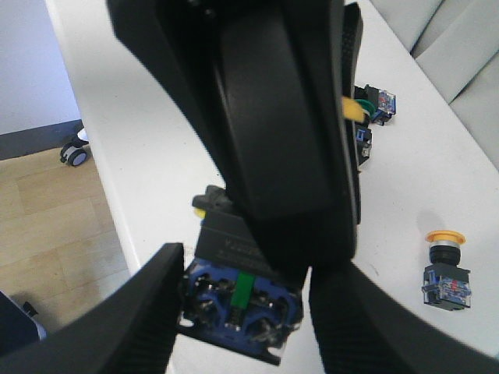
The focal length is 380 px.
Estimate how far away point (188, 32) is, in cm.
7.7
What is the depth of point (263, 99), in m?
0.078
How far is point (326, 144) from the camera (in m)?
0.079
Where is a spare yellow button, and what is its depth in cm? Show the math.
Location: (444, 265)
Endpoints: (446, 231), (446, 309)
Span in pixels = 309 - 231 = 78 px
Actual span: about 8.0 cm
Distance from the camera = focal length * actual span / span in pixels = 380 * 8.0 / 78 = 39.0 cm
